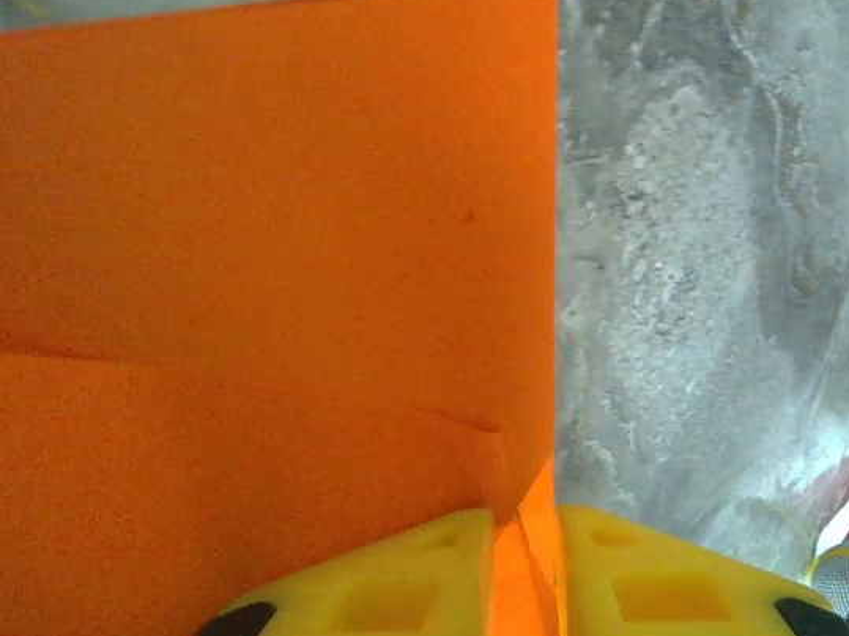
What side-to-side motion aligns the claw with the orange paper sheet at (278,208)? 2.2 centimeters left
